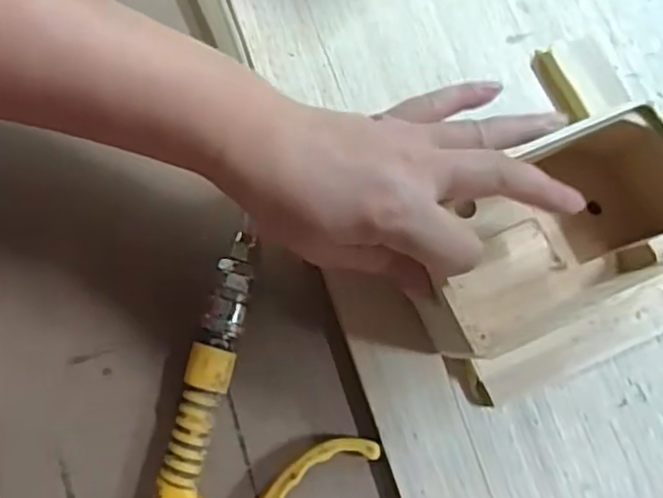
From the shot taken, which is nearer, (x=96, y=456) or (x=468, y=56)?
(x=96, y=456)

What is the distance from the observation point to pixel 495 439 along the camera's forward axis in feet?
1.071

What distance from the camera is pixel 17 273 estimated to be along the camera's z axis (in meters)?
0.308

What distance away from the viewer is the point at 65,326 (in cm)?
31.0

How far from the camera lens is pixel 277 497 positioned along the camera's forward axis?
0.303 meters

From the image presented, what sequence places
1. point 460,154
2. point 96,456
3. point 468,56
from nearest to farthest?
point 460,154 → point 96,456 → point 468,56

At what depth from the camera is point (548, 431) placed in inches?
13.00

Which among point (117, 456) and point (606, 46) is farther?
point (606, 46)

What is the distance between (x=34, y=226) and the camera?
31.2 centimetres

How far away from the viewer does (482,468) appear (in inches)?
12.77

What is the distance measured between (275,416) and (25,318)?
0.132 metres

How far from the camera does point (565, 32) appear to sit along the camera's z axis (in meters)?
0.360

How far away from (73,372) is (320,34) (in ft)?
0.719

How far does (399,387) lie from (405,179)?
0.111m

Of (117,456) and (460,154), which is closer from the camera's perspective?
(460,154)

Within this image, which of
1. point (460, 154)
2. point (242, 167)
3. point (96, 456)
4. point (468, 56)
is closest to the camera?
point (242, 167)

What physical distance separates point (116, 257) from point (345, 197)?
13.8 centimetres

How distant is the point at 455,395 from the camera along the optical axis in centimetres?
32.7

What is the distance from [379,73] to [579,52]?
0.105 meters

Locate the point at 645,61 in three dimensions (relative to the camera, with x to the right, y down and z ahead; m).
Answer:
(0.170, -0.106, 0.366)

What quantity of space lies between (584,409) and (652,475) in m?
0.037

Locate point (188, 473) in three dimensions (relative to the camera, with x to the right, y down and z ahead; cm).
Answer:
(-6.5, 9.7, 29.4)

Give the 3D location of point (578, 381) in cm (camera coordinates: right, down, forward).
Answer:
(11.2, 5.8, 33.4)
